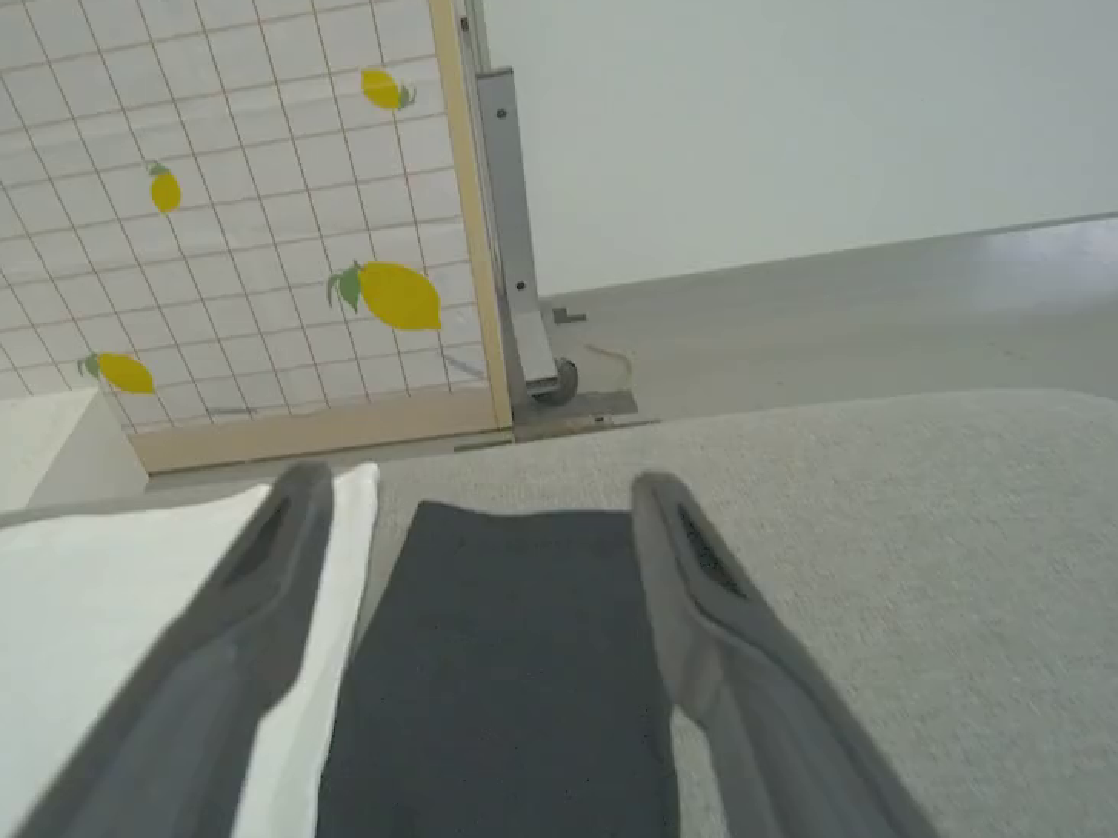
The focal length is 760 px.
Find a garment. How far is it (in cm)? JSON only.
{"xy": [497, 803], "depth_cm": 20.8}
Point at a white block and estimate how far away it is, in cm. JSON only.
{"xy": [26, 454], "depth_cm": 80.7}
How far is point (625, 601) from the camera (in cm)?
26.0
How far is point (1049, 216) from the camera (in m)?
0.952
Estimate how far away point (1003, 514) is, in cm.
27.6
